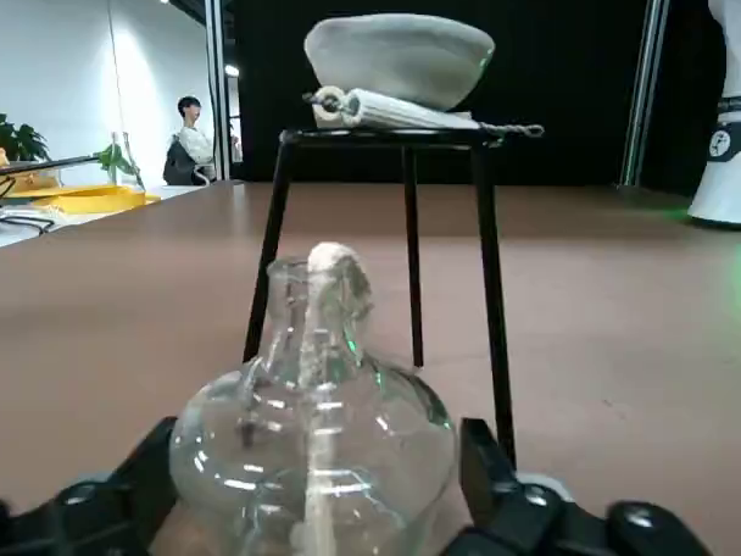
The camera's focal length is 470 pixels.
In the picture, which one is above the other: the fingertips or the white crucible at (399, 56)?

The white crucible at (399, 56).

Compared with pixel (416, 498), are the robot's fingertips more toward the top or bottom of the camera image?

Top.

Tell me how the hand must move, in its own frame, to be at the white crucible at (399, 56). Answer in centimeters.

Right 2.2 centimeters, then up 11.6 centimeters, then forward 0.1 centimeters.

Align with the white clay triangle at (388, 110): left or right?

Right.

